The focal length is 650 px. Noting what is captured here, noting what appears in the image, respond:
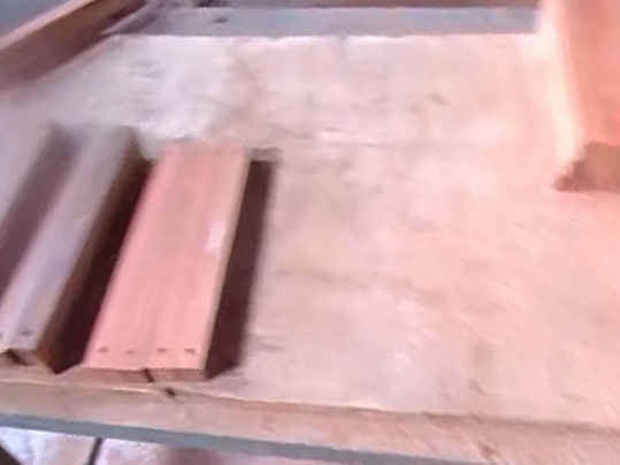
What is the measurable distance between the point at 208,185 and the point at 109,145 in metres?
0.128

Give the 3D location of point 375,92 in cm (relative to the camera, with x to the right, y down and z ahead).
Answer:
(9.2, -19.6, 91.7)

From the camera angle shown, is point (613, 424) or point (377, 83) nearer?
point (613, 424)

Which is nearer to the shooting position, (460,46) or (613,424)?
(613,424)

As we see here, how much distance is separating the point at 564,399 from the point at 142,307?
17.13 inches

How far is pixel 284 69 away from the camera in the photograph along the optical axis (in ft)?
3.110

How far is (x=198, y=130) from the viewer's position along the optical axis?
0.961m

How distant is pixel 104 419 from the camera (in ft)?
2.246

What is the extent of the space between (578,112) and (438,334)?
32.5cm

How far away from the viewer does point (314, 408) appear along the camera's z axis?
25.98 inches

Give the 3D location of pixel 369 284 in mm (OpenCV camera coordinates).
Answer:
(65, 57, 713)

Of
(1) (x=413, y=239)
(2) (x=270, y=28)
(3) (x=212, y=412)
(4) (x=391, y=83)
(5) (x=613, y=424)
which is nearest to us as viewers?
(5) (x=613, y=424)

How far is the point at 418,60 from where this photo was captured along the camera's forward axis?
0.982 metres

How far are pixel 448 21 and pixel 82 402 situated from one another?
78.8 cm

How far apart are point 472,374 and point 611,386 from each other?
130 millimetres

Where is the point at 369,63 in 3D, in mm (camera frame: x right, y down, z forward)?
(92, -258, 1000)

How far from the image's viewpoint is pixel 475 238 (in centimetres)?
75.4

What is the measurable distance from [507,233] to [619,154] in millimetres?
145

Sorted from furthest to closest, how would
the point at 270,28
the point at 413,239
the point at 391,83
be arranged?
the point at 270,28, the point at 391,83, the point at 413,239

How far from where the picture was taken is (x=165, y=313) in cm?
68.7

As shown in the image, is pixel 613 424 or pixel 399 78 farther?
pixel 399 78

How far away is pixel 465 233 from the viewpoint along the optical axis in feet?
2.487

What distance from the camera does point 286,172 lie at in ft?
2.789
